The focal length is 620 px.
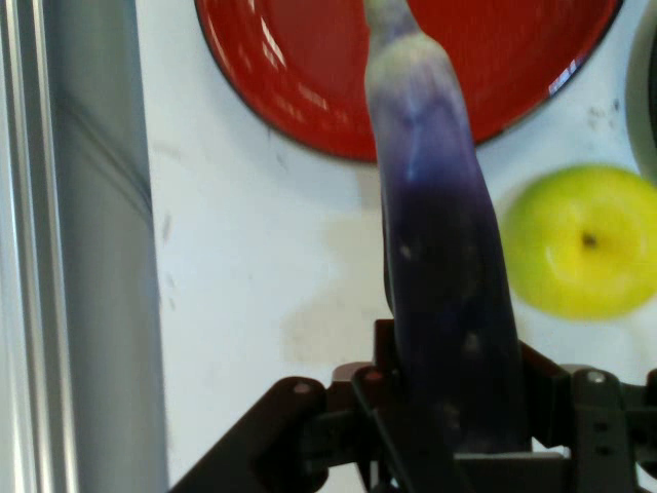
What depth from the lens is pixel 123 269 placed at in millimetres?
614

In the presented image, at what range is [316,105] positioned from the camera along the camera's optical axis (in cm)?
38.2

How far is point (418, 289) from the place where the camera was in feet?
0.508

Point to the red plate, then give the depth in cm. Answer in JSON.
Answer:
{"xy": [298, 82], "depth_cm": 38.5}

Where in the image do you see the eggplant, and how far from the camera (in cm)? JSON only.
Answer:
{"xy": [442, 287], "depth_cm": 15.2}

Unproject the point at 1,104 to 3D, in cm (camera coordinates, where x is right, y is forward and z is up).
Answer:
(-25.9, 49.6, 11.2)

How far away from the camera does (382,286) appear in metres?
0.392

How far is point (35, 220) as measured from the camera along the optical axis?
1.754ft

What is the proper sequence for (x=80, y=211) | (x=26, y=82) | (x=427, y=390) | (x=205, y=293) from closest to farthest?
(x=427, y=390)
(x=205, y=293)
(x=26, y=82)
(x=80, y=211)

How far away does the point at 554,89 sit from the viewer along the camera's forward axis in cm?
34.4

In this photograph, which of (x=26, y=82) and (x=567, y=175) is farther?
(x=26, y=82)

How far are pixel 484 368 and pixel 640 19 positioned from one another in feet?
0.914

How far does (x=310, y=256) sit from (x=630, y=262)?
0.191 meters

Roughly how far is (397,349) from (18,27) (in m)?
0.481

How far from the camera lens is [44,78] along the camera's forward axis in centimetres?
53.3

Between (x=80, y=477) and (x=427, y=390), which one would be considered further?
(x=80, y=477)

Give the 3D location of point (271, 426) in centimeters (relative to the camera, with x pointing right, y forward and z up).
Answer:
(-1.1, 11.9, -3.5)

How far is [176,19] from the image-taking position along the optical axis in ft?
1.374

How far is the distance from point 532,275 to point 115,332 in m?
0.444
